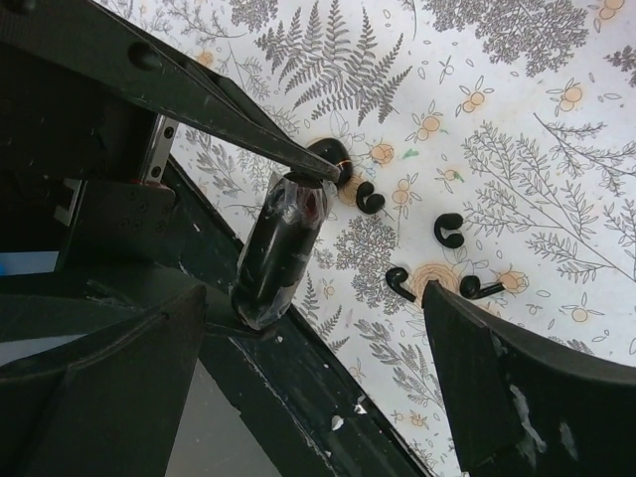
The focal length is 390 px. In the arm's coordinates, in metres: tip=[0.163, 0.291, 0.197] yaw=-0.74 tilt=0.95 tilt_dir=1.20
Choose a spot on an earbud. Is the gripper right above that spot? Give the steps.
Earbud: at (447, 221)
Where the gripper would land: (421, 265)
Error right in the picture ~ 0.021 m
Error up in the picture ~ 0.034 m
Picture right, in the arm's axes = (cos(yaw), sin(yaw)) = (cos(-0.74), sin(-0.74)) = (0.738, -0.674)
Picture up, in the arm's axes = (-sin(yaw), cos(yaw)) = (0.674, 0.738)
Move = error right * picture right + error up * picture up = 0.021 * (0.738, -0.674) + 0.034 * (0.674, 0.738) = (0.038, 0.011) m
New position = tip + move = (0.163, 0.291) + (0.038, 0.011) = (0.201, 0.302) m
Length of the move = sqrt(0.038**2 + 0.011**2) = 0.040 m
Lined up (within 0.02 m)? 0.040 >= 0.02, so no
